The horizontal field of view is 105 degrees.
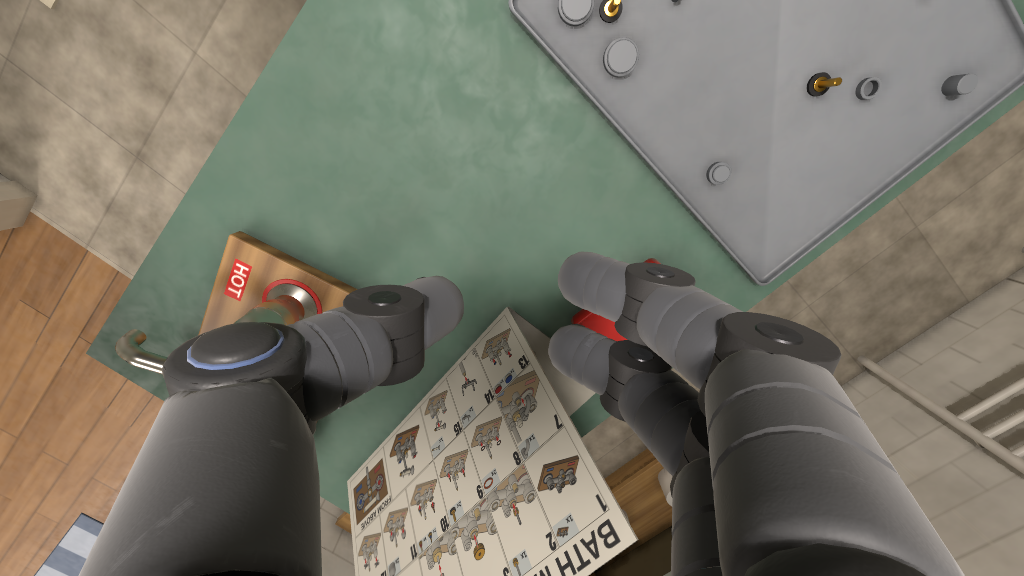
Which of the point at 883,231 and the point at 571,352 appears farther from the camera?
the point at 883,231

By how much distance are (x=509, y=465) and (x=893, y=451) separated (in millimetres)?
1549

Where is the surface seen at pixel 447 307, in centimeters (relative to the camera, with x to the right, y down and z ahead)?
(-2.2, 0.7, 13.7)

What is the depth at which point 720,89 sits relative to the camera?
0.438m

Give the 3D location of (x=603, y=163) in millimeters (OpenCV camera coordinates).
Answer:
(110, -149, 473)

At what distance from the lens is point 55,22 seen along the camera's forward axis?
3.712 feet

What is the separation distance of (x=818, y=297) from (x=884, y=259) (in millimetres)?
233

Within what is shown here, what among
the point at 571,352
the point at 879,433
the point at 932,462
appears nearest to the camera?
the point at 571,352

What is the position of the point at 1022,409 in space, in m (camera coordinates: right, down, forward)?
(1.469, 0.350, 1.135)

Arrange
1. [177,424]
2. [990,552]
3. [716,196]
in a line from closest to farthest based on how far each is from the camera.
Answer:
[177,424]
[716,196]
[990,552]

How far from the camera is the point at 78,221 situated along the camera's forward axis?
1347 millimetres

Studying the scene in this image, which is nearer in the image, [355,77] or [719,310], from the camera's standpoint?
[719,310]

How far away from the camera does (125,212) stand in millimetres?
1333

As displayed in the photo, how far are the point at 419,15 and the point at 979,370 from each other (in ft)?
6.205

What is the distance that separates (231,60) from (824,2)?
142.3 centimetres

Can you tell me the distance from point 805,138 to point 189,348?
58.1 cm

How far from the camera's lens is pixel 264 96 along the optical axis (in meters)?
0.451

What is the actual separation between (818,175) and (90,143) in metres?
1.901

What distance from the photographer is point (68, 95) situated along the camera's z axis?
47.31 inches

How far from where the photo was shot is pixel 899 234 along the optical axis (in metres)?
1.326

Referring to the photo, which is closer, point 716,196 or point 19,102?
point 716,196

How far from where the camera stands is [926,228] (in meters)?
1.317

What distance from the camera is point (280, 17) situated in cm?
112.0
